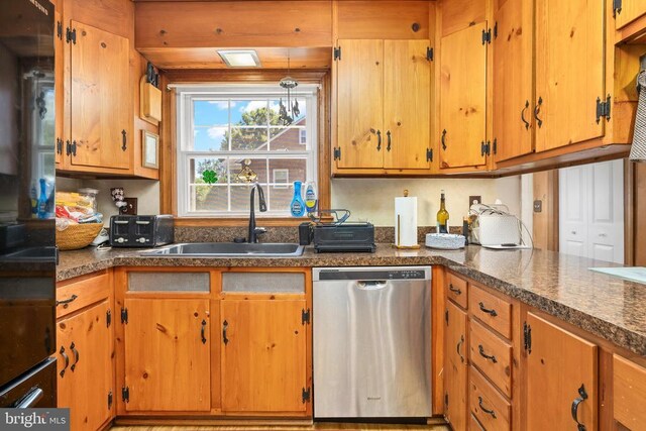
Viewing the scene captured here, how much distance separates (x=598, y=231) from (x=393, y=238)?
2430mm

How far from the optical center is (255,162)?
277cm

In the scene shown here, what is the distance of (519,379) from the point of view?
1.23 m

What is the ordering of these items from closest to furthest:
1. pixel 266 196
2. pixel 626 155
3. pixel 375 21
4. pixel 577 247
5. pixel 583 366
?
1. pixel 583 366
2. pixel 626 155
3. pixel 375 21
4. pixel 266 196
5. pixel 577 247

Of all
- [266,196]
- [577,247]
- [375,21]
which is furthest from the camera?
[577,247]

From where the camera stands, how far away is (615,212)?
3.44m

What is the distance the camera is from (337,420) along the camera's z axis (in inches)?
79.3

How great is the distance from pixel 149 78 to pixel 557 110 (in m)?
2.32

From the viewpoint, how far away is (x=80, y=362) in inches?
66.6

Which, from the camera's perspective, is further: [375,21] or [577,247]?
[577,247]

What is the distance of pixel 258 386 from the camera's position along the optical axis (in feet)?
6.42

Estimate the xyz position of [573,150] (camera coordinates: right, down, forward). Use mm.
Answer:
(1002, -258, 1500)

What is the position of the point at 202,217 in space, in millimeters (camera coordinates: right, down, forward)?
(-850, 14, 2645)

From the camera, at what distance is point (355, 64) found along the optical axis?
230 cm

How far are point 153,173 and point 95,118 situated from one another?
543mm

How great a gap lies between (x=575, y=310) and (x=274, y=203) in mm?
2107

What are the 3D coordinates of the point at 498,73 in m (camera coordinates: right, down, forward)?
(0.96, -0.78, 2.06)

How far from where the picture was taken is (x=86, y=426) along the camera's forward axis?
5.68ft

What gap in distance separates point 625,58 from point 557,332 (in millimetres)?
981

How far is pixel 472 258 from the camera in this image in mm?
1840

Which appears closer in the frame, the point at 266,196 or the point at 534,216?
the point at 266,196

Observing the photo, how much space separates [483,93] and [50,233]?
84.4 inches

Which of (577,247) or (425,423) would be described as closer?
(425,423)
